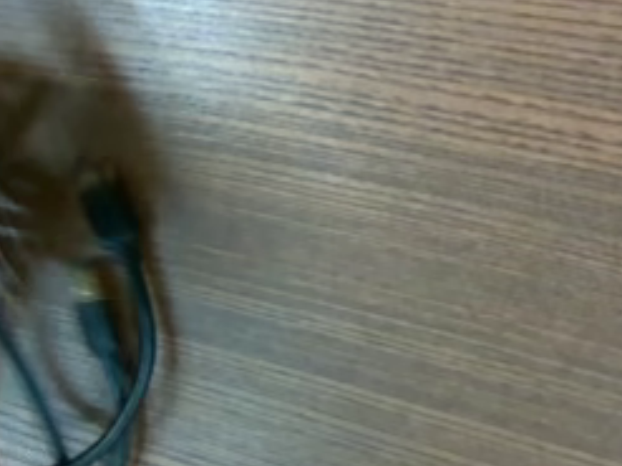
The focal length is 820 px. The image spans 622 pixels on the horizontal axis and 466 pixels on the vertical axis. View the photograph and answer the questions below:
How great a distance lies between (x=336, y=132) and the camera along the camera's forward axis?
246 millimetres

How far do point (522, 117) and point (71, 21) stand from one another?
0.482 feet

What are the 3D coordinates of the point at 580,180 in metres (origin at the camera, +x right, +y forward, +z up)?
(0.074, 0.227, 0.014)

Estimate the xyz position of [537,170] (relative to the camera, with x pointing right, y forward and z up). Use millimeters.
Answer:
(63, 229, 17)

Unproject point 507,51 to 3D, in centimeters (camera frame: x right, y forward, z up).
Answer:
(5.3, 22.7, 4.9)

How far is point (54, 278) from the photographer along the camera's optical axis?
0.949ft

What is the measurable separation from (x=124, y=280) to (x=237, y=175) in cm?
5.7

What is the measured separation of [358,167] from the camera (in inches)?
9.69

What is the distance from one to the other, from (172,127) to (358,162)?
63 millimetres

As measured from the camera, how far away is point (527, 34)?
0.23 m

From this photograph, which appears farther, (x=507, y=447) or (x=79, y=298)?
(x=79, y=298)

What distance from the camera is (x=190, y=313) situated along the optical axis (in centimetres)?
27.3

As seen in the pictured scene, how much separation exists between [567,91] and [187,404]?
15.8cm

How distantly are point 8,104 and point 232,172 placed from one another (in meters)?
0.09

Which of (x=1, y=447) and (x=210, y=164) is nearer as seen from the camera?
(x=210, y=164)

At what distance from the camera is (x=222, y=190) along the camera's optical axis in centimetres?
26.2

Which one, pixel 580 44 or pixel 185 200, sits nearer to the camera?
pixel 580 44

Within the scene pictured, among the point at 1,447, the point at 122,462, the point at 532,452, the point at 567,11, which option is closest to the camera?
the point at 567,11

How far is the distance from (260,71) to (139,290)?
0.08 metres

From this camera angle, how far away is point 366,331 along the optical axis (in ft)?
0.83

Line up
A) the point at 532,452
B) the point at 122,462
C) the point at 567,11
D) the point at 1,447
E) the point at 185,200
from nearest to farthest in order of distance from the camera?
1. the point at 567,11
2. the point at 532,452
3. the point at 185,200
4. the point at 122,462
5. the point at 1,447

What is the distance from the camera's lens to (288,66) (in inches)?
9.77

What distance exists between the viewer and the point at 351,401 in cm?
26.0
